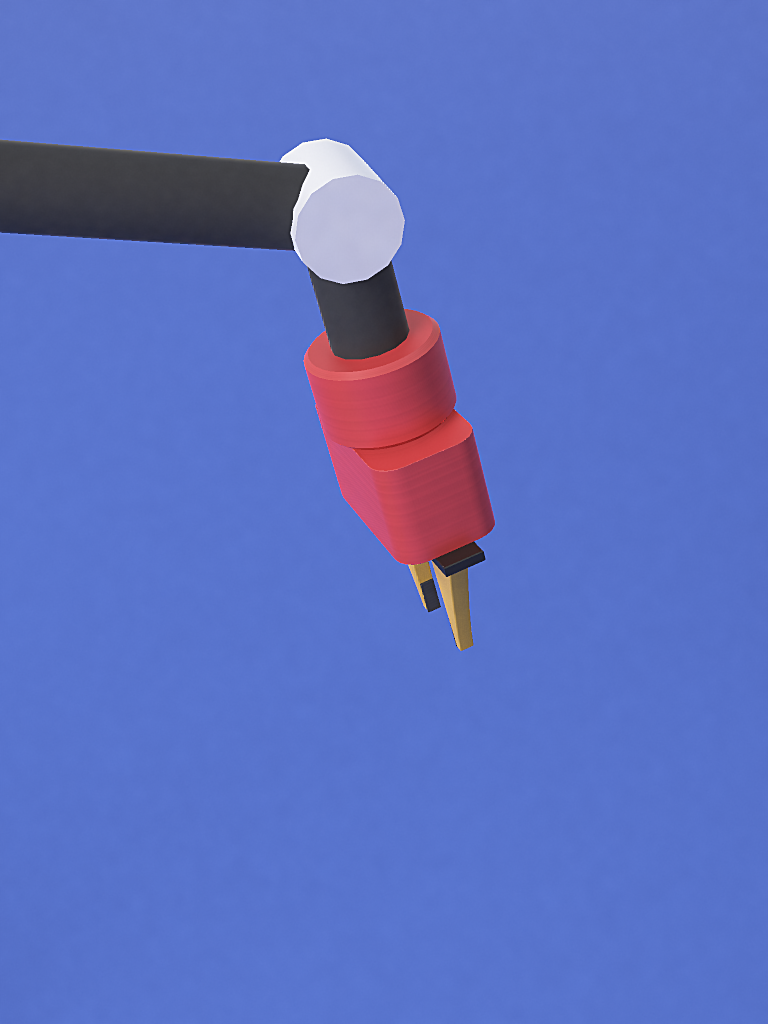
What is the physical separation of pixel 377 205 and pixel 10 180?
6.45 inches

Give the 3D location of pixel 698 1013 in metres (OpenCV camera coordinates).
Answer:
(0.212, 0.338, 1.079)

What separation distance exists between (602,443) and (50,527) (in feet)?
1.975

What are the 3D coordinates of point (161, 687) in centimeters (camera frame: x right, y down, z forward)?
(-19.9, 15.7, 143.2)

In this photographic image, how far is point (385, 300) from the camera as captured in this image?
768 millimetres

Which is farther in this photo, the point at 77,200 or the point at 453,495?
the point at 453,495

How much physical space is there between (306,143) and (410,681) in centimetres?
72.8

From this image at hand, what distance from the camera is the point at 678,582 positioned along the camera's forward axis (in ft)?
4.977

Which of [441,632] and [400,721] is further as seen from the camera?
[441,632]

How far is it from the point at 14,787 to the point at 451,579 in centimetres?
64.4

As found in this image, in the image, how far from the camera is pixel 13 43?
11.194 feet

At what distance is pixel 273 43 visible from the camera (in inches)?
128.64

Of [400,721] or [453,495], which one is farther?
[400,721]

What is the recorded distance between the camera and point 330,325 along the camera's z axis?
2.551 feet

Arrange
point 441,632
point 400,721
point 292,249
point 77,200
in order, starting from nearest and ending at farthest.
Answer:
point 77,200 → point 292,249 → point 400,721 → point 441,632

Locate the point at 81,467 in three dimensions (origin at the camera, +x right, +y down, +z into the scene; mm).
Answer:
(-339, -50, 1791)

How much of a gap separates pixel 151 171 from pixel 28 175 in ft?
0.178

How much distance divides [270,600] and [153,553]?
15.8 centimetres

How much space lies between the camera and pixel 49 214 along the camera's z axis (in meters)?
0.700

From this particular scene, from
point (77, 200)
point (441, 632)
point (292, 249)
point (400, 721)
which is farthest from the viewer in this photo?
point (441, 632)

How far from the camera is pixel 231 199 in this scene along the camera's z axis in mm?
722

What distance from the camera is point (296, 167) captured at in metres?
0.740

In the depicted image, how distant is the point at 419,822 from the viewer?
1.259 meters
